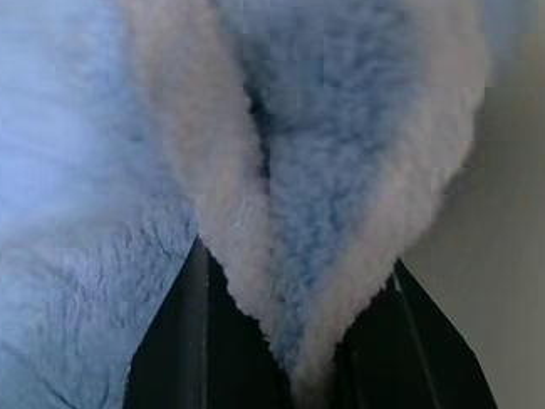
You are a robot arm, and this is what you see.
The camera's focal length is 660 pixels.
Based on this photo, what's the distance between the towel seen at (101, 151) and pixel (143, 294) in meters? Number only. 0.026
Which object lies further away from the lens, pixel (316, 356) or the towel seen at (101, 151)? towel seen at (101, 151)
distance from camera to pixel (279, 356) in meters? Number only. 0.068
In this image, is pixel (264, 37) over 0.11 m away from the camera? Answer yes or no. No.
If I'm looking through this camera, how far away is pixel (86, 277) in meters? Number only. 0.094
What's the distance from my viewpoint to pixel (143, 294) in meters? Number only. 0.088
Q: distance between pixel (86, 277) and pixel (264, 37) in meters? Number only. 0.043
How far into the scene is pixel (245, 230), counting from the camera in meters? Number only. 0.070
